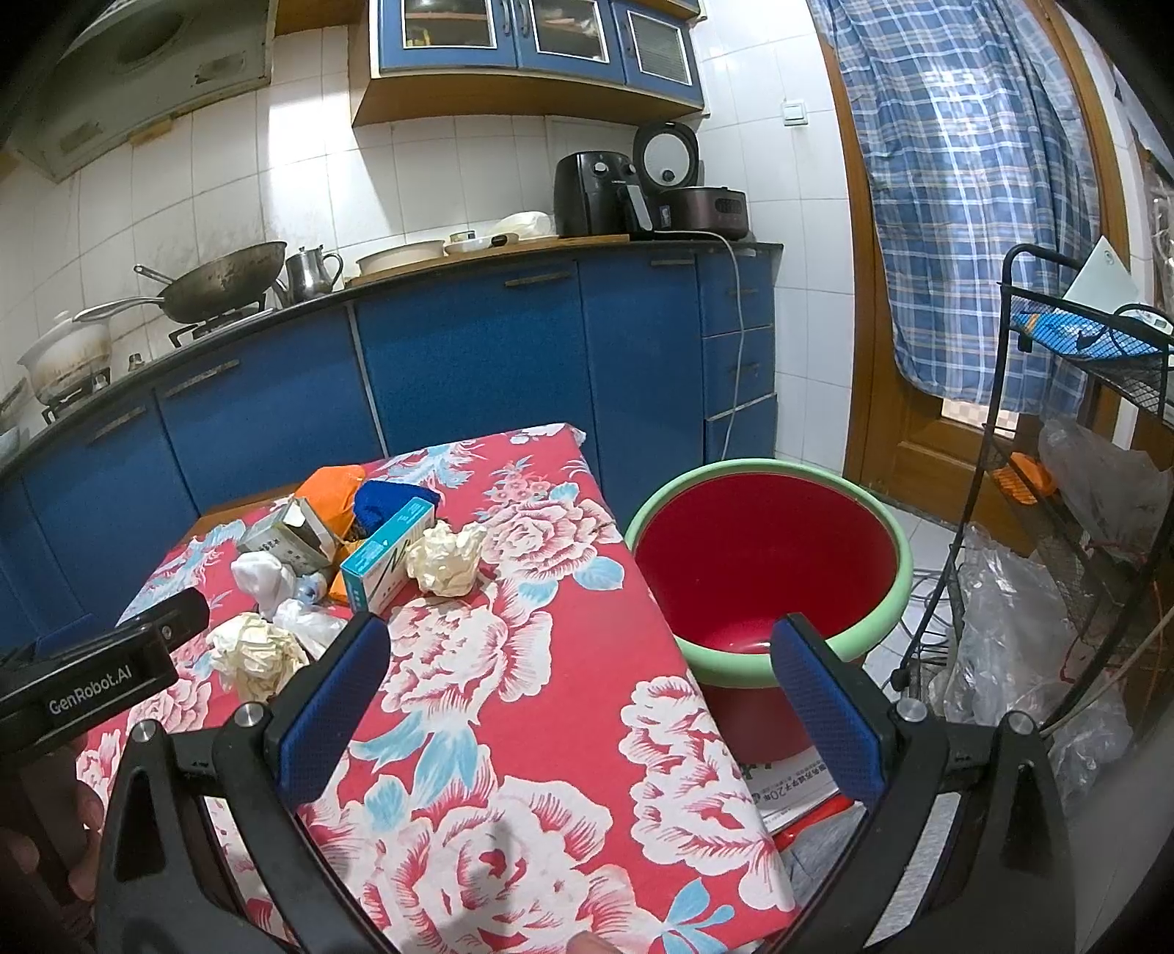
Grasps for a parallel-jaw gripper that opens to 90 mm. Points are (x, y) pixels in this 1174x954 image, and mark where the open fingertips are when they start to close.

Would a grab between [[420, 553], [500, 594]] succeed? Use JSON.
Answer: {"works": false, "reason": "blocked"}

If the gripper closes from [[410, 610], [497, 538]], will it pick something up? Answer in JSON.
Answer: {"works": true}

